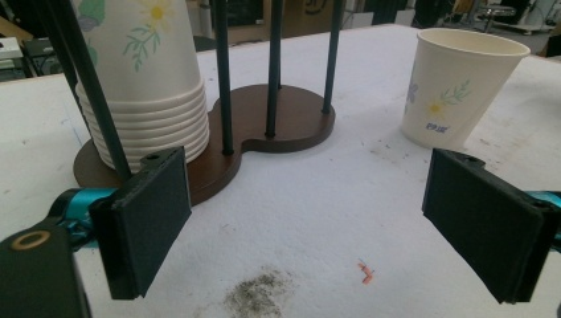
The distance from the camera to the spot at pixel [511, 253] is sixty-four millimetres.
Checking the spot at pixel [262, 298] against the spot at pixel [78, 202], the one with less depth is the spot at pixel [78, 202].
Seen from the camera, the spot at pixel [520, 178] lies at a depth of two hundred ten millimetres.
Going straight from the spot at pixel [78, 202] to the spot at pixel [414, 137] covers two hundred thirty-six millimetres.
